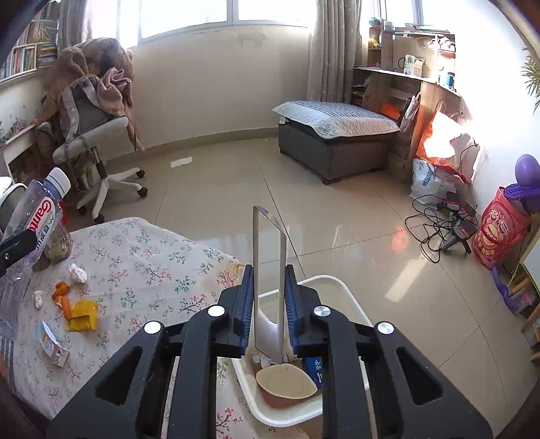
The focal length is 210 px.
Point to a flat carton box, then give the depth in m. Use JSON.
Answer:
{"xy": [269, 277], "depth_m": 0.669}

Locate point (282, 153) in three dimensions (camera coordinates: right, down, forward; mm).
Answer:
(90, -489, 1453)

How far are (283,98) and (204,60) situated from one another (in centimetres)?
75.2

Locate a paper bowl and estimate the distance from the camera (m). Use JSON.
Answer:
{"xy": [287, 382], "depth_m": 0.336}

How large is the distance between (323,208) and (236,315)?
2.996ft

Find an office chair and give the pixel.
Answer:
(91, 142)

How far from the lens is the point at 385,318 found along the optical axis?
0.524 metres

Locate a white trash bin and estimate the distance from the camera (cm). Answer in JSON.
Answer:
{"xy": [341, 287], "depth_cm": 34.3}

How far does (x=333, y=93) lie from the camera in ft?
4.427

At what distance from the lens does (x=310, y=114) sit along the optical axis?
0.986 meters

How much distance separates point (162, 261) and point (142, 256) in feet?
0.230

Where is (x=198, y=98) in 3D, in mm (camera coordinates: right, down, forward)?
(-584, -996, 1420)

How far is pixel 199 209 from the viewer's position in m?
0.970

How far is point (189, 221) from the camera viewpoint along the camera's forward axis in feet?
2.966

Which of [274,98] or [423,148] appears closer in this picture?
[423,148]

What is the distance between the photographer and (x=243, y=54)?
1.253m

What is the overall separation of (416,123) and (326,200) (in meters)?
0.743

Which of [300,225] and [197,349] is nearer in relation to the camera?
[197,349]

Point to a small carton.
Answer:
[52, 344]

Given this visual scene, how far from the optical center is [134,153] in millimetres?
1514

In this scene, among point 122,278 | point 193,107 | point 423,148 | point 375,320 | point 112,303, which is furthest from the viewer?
point 193,107

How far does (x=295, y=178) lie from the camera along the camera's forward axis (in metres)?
1.164

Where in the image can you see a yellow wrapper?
[83,316]
